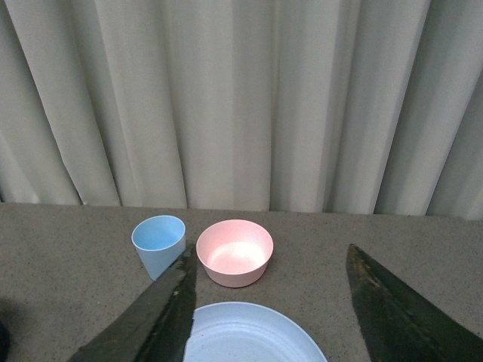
(1) Which way across the photo must the bowl located at <235, 248> be dragged so that it reaches the cup? Answer right or left.
Solution: left
(2) Estimate the width of the bowl located at <235, 248>: is it below 0.2 m?
Solution: yes
